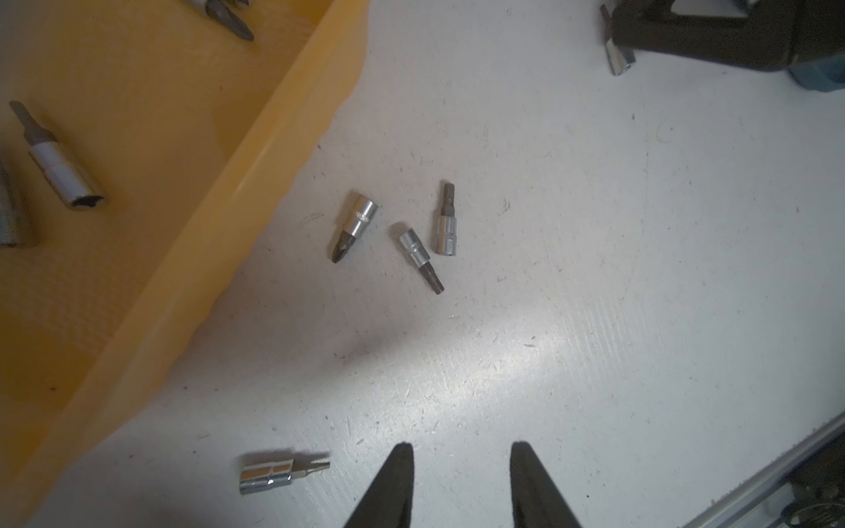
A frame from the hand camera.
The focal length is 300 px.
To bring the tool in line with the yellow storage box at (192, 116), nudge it left.
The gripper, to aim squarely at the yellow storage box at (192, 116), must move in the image up.
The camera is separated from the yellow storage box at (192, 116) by 12.9cm.
